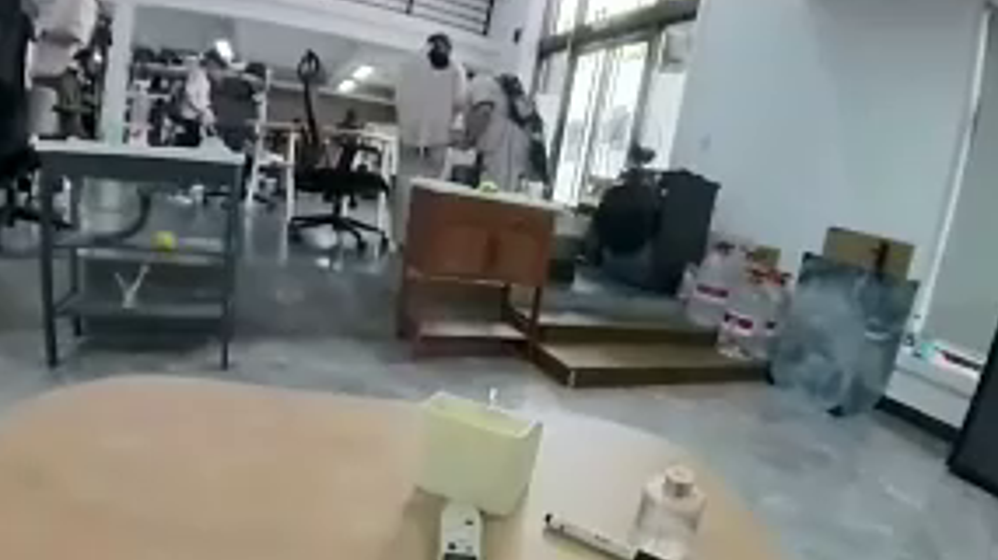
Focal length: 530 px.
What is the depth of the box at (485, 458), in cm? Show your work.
True size ≈ 11.7 cm
Opposite edges: (426, 439), (529, 473)
Size in the image = √((529 - 426)² + (473 - 439)²) = 108 px
Depth = focal length × true size / size in the image = 530 × 11.7 / 108 = 57.4 cm
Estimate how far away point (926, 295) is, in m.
2.762
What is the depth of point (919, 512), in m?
1.708
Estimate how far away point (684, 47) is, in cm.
472.1
